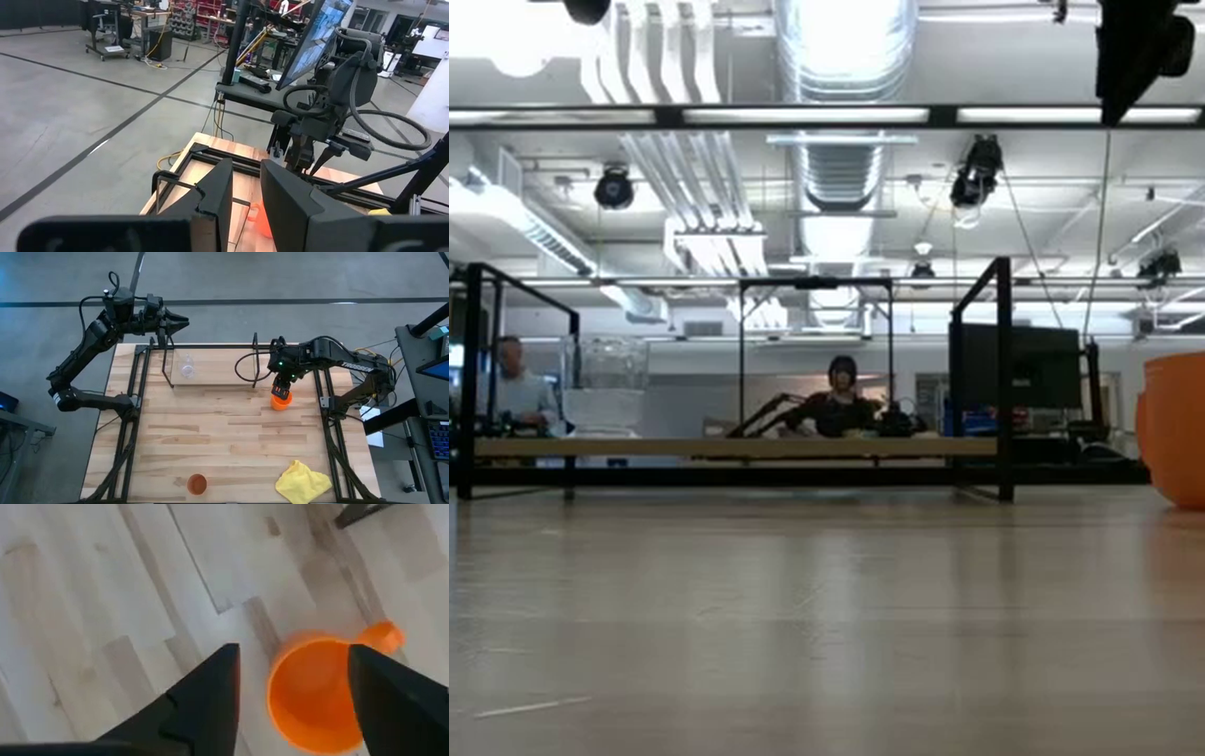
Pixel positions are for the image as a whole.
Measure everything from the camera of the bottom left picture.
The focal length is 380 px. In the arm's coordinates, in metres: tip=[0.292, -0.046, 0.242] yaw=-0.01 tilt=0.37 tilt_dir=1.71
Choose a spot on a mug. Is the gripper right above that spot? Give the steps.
Mug: pixel (313, 695)
Going straight down, the gripper lands at: (294, 616)
Gap right in the picture ≈ 0.018 m
Gap up in the picture ≈ -0.074 m
Picture right, in the arm's axes = (cos(yaw), sin(yaw)) = (cos(-0.01), sin(-0.01)) = (1.000, -0.010)
Picture up, in the arm's axes = (-sin(yaw), cos(yaw)) = (0.010, 1.000)
Move = gap right × picture right + gap up × picture up = 0.018 × (1.000, -0.010) + (-0.074) × (0.010, 1.000) = (0.017, -0.074) m
Goal = tip + move = (0.292, -0.046) + (0.017, -0.074) = (0.309, -0.120) m
Length of the move = √(0.017² + (-0.074)²) = 0.076 m
Lined up (within 0.02 m)? 0.076 ≥ 0.02, so no
